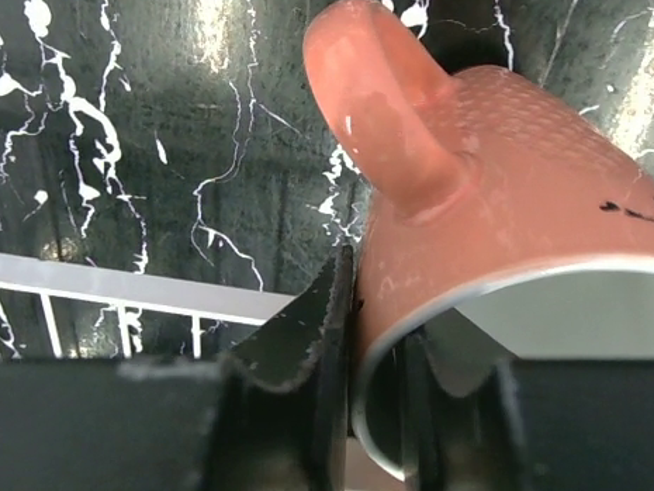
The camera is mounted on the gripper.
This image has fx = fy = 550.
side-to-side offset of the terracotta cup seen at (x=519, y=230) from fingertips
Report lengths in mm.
right: 25 millimetres
